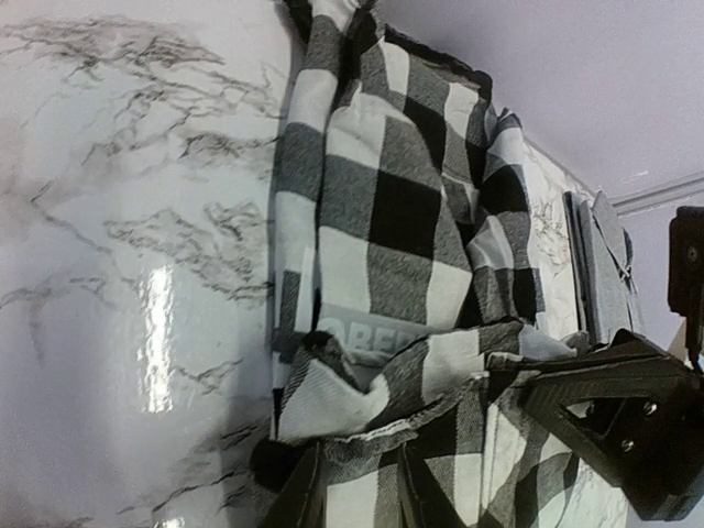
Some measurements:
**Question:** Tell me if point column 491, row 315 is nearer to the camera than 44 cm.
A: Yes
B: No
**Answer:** A: Yes

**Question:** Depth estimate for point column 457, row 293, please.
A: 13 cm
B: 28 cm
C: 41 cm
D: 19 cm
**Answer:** D: 19 cm

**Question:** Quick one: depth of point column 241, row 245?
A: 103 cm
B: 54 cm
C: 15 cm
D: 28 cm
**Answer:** C: 15 cm

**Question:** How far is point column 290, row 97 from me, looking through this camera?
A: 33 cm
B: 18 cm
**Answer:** B: 18 cm

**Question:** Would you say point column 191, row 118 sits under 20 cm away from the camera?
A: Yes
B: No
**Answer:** A: Yes

